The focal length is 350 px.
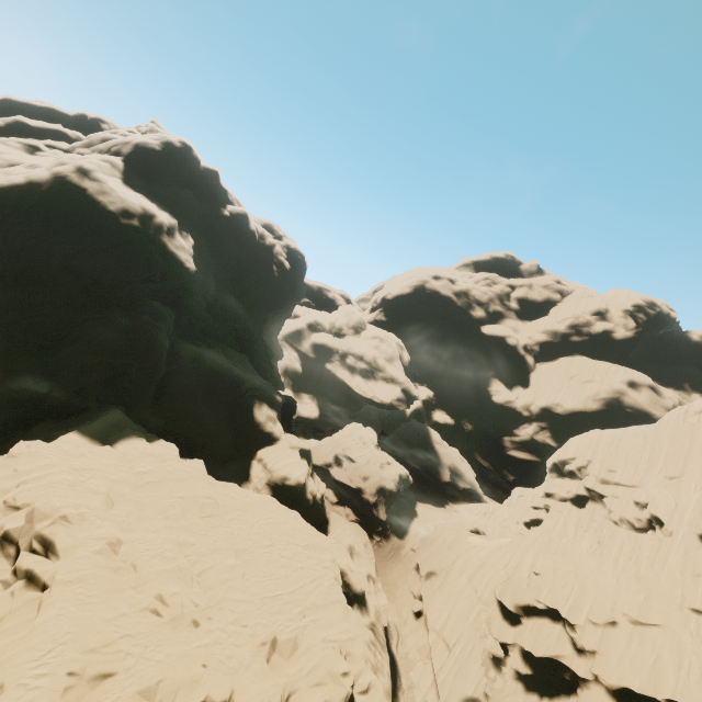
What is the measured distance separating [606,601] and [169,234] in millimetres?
54044

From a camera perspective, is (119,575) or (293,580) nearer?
(119,575)

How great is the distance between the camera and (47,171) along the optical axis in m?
31.3

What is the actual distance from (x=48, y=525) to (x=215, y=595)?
8.80 m

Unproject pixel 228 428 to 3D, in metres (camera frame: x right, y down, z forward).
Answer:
(-13.47, 8.52, 38.66)

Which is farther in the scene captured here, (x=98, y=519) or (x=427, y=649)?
(x=427, y=649)

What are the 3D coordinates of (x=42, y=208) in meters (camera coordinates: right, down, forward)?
(-26.32, -12.11, 29.92)

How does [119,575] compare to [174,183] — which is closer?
[119,575]

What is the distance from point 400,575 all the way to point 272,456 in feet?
75.6

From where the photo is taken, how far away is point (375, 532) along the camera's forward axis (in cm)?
4919

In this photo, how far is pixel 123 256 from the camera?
32438 mm

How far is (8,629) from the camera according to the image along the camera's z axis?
41.2ft

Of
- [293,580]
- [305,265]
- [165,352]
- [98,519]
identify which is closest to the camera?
[98,519]

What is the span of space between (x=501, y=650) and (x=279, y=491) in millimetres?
25446

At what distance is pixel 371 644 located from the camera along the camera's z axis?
29.7 meters

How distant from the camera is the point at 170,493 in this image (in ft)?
77.9

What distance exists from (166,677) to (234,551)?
9431mm

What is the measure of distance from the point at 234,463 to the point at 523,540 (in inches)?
1534

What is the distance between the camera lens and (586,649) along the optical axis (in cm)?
2828

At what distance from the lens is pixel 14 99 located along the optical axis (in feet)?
159

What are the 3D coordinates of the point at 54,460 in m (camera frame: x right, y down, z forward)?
(-16.69, 6.14, 19.75)

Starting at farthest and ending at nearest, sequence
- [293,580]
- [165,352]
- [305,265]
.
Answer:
1. [305,265]
2. [165,352]
3. [293,580]

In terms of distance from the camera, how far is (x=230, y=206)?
5222 centimetres
